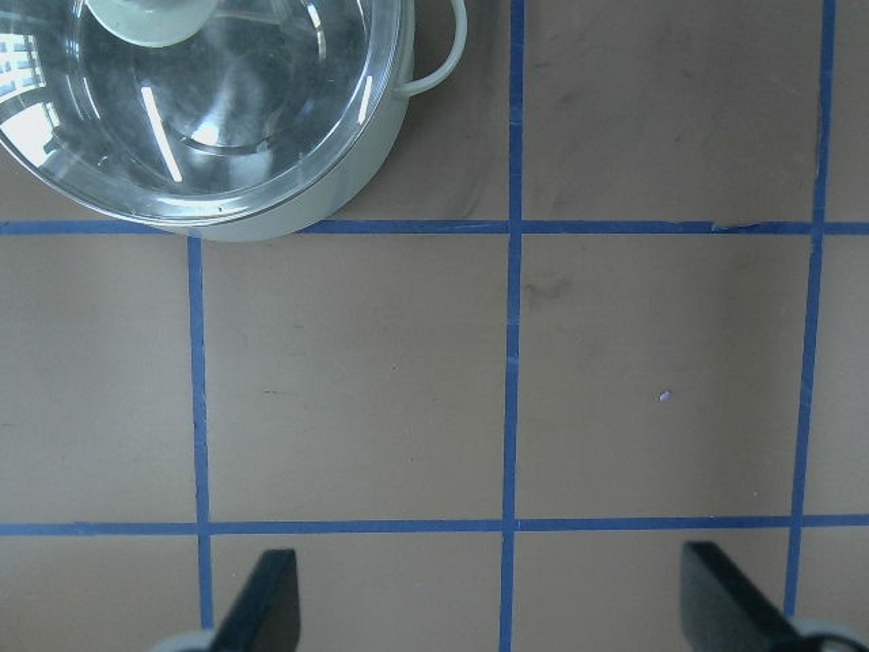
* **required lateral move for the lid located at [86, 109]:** Left
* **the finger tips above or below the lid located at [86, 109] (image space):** Below
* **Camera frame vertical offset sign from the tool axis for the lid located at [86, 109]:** Up
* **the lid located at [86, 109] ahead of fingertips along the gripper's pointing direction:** 23.1 centimetres
